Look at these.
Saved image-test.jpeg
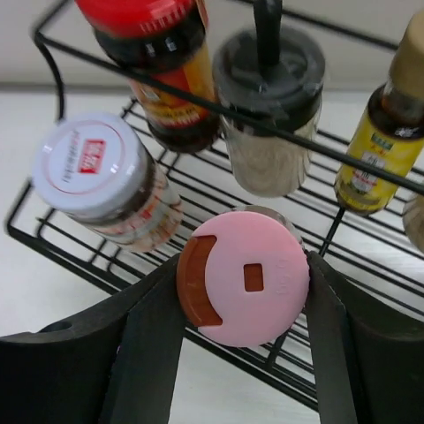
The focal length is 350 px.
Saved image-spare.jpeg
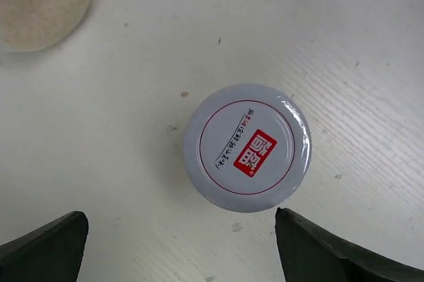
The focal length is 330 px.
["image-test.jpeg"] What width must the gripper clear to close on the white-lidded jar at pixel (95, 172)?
My estimate is 58 millimetres.
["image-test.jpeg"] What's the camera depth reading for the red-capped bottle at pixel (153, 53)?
Roughly 191 millimetres.
